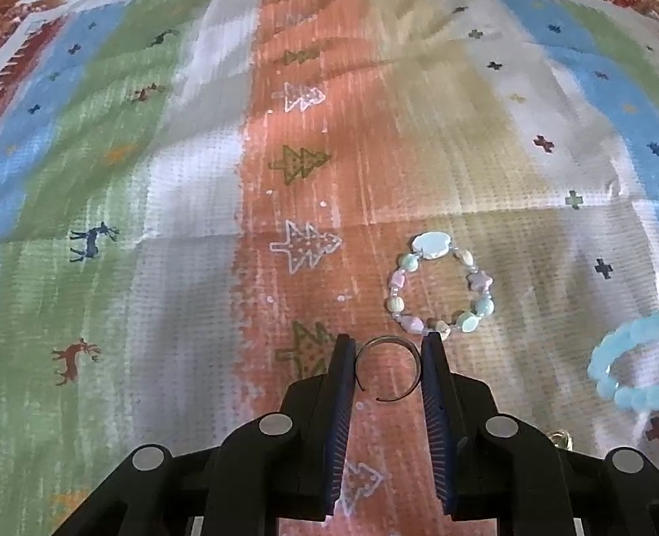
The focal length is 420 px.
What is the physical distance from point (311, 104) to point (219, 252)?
145mm

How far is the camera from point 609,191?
0.27m

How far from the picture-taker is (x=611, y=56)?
0.39 metres

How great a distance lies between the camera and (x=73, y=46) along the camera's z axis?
0.38m

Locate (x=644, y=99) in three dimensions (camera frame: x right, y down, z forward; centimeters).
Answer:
(34.8, -18.9, 34.2)

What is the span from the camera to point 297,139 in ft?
0.96

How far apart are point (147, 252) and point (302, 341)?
0.369 feet

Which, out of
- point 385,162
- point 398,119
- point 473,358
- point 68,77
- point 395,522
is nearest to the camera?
point 395,522

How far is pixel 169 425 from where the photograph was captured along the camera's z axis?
18.9cm

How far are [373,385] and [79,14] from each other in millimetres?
597

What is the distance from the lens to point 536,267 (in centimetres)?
23.7

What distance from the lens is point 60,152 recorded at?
0.29m

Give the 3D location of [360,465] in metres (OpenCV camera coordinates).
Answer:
(0.012, 0.094, 0.183)

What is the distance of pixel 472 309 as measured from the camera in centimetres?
22.5

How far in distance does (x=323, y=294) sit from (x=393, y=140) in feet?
0.43

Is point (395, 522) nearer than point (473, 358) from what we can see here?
Yes

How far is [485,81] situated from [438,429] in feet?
1.11

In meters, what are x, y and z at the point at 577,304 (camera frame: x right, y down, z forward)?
(0.151, 0.024, 0.224)

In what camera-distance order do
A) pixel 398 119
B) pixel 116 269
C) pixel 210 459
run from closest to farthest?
pixel 210 459, pixel 116 269, pixel 398 119

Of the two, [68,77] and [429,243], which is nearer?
[429,243]

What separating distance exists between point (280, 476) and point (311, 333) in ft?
0.48

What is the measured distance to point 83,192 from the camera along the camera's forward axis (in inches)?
10.43
